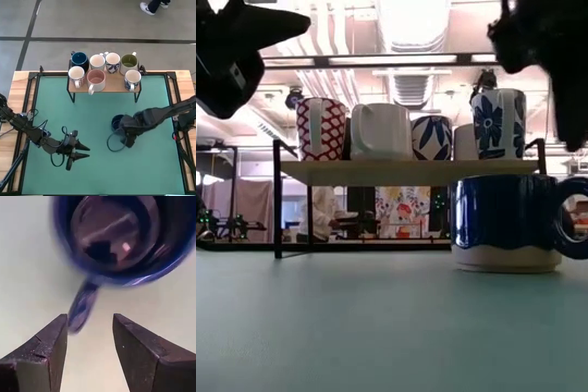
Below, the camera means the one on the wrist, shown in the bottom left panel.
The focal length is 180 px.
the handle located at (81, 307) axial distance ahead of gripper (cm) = 4.6
